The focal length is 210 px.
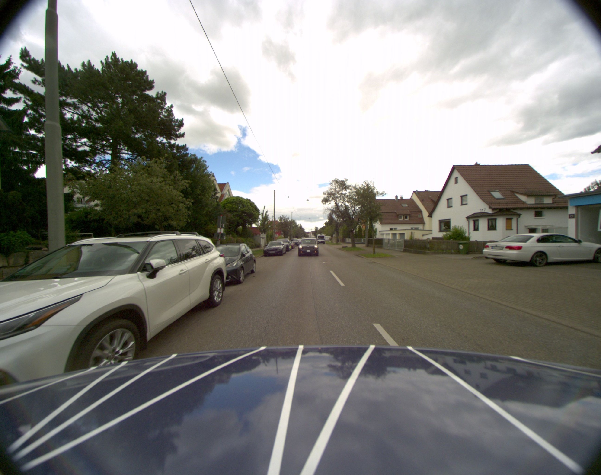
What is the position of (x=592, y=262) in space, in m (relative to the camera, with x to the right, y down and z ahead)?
(12.40, 0.97, 9.01)

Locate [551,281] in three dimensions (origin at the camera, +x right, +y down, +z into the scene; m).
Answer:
(8.19, 1.36, 6.91)

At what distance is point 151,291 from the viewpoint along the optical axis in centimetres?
296

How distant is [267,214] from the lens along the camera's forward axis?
2701 centimetres

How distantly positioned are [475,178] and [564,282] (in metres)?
22.0

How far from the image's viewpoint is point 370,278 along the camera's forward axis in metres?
8.66

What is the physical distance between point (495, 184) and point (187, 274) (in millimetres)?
30989

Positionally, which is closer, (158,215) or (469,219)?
(158,215)

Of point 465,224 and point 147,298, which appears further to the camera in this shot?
point 465,224

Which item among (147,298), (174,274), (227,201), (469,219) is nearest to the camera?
(147,298)

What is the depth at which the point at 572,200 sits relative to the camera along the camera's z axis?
10.8 meters

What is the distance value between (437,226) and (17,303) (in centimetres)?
3408

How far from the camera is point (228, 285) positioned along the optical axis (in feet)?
23.0

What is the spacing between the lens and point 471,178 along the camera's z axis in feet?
77.4

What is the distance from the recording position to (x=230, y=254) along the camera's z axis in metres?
9.82

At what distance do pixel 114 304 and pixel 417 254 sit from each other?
18.4 metres

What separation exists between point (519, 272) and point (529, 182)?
77.8ft

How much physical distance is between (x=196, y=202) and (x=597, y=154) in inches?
1039

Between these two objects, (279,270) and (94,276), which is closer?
(94,276)

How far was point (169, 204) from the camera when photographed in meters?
9.53

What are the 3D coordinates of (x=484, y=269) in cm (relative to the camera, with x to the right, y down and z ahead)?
(831, 133, 957)

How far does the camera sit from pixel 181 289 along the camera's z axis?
3604 millimetres

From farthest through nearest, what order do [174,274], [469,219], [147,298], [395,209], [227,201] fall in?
[395,209], [227,201], [469,219], [174,274], [147,298]
